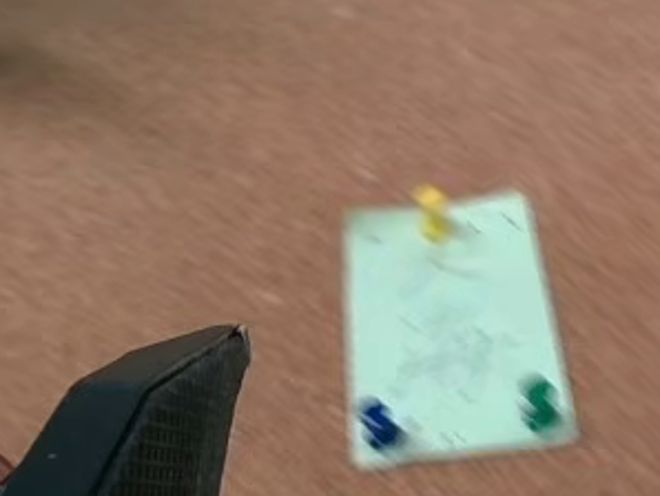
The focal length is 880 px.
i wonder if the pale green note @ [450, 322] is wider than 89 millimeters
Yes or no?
No
